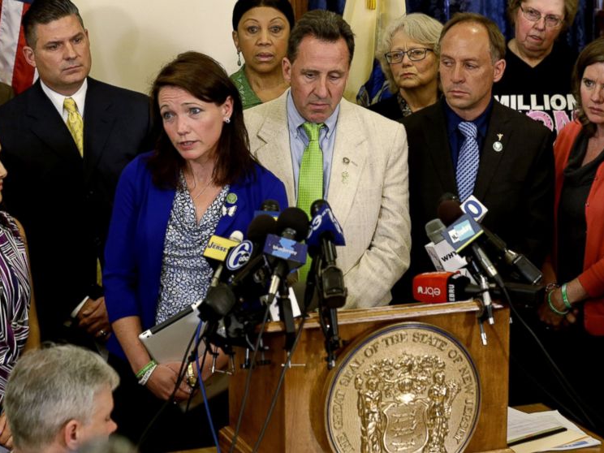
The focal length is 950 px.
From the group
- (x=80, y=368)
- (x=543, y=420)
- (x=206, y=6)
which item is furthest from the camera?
(x=206, y=6)

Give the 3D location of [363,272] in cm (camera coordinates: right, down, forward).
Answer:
(19, 14, 296)

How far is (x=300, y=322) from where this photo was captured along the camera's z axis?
2032mm

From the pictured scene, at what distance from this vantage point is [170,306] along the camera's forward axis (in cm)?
278

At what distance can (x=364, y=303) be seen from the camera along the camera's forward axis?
2.92 metres

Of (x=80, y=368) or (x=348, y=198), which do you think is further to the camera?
(x=348, y=198)

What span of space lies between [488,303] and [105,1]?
3.03 meters

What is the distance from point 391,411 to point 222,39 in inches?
119

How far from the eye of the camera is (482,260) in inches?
82.9

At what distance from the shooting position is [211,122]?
2.77 m

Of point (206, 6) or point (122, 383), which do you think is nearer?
point (122, 383)

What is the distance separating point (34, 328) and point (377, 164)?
4.04 feet

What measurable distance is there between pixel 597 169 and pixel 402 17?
3.81 feet

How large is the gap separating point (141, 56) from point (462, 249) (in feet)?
9.56

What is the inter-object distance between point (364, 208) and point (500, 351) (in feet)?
2.92

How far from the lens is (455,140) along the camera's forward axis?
3.33 meters

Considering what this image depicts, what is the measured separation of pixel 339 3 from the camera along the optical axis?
4.83 m

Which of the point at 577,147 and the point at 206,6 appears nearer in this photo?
the point at 577,147

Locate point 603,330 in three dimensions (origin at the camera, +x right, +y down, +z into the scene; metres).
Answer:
(1.08, 0.37, 3.44)

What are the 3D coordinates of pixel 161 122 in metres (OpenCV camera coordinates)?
(-0.42, -0.31, 2.85)

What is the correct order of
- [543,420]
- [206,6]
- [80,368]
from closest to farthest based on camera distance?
[80,368] < [543,420] < [206,6]

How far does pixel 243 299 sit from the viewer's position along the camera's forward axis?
2019 millimetres

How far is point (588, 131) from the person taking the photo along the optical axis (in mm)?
3497
